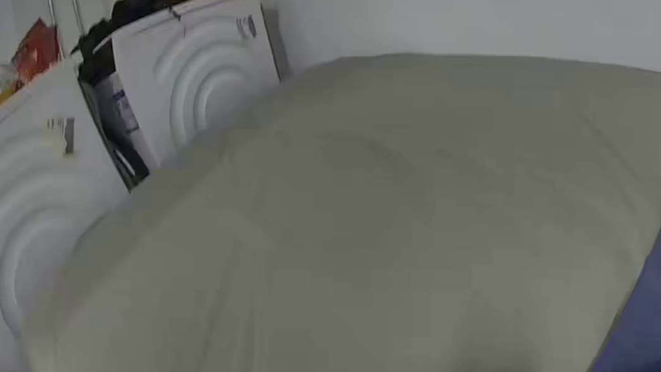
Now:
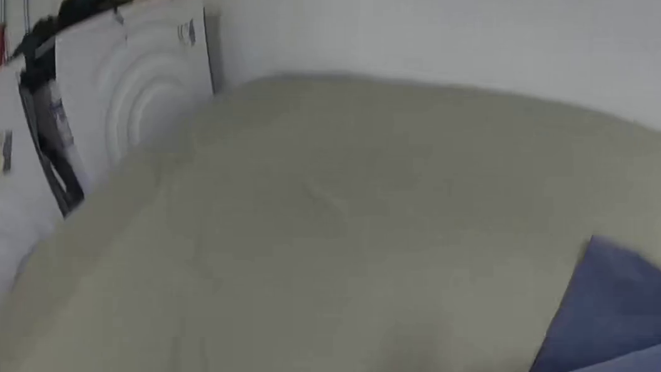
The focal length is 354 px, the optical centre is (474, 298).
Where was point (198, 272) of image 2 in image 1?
[256, 224]
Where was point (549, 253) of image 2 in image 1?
[635, 194]
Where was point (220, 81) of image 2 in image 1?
[285, 69]
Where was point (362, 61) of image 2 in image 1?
[426, 40]
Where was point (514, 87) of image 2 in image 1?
[583, 57]
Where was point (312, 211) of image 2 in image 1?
[378, 163]
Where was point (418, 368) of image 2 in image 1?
[490, 306]
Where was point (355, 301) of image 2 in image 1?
[421, 239]
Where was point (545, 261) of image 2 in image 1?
[632, 202]
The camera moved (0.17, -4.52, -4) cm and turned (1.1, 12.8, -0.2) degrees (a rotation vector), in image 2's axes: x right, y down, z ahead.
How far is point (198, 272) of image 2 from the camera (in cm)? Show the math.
In image 1: (256, 224)
Lens distortion: too large to triangulate
Depth ≈ 30.4 cm
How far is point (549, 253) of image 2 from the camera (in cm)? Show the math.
In image 1: (635, 194)
Lens distortion: too large to triangulate
Depth ≈ 39.0 cm
